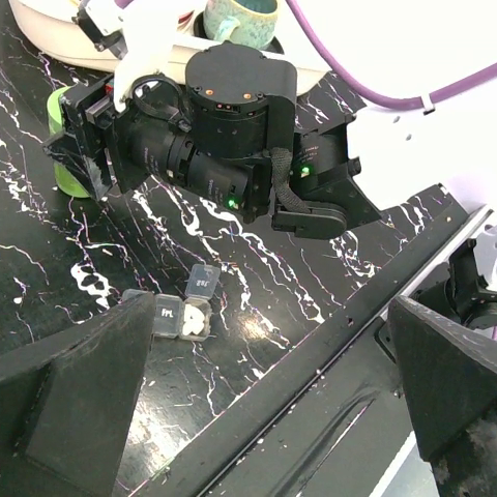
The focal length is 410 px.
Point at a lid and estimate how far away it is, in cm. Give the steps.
Pixel: (204, 276)
Edge pixels: (190, 278), (215, 285)
Apparent size = √((215 − 190)² + (285 − 278)²) = 26 px
Real size ≈ 2.6 cm
Distance from the camera = focal length × real size / apparent size = 410 × 2.6 / 26 = 41.0 cm
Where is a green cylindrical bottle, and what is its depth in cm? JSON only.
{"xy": [63, 181], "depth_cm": 40.4}
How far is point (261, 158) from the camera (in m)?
0.278
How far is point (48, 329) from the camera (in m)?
0.359
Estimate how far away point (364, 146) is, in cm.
28.2
